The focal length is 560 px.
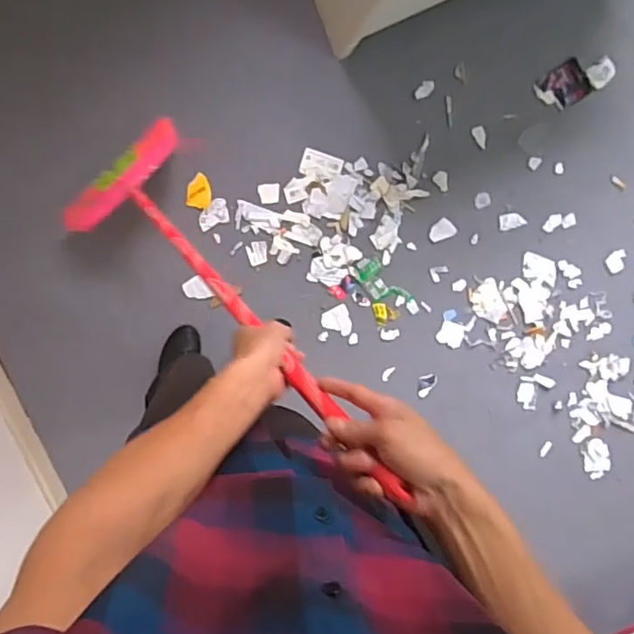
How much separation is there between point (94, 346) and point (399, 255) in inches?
30.68

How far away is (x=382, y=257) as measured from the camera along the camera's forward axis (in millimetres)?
1435

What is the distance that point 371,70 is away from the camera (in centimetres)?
136.6

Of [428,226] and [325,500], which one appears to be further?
[428,226]

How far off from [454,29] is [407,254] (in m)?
0.532

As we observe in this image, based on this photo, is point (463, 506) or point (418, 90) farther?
point (418, 90)

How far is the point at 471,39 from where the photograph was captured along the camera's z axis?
1389mm

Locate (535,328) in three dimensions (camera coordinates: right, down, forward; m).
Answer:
(0.554, 0.034, 1.537)

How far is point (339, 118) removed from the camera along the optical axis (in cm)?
137.2

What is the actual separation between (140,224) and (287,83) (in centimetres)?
49.1

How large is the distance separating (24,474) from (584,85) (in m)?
1.673

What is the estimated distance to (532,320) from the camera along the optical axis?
1542 mm

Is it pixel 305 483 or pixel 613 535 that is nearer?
pixel 305 483

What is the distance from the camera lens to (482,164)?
57.63 inches

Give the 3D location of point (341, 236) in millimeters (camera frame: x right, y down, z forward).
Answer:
(48, -198, 1412)

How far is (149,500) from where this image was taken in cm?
40.5

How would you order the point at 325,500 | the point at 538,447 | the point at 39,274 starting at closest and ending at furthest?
1. the point at 325,500
2. the point at 39,274
3. the point at 538,447

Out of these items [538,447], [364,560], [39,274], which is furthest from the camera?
[538,447]

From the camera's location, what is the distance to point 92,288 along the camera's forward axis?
1233 millimetres

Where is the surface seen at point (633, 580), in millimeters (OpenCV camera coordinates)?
(875, 749, 1678)

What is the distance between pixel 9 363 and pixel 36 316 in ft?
0.496

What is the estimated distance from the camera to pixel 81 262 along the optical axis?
4.022 feet

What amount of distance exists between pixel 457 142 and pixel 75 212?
938mm
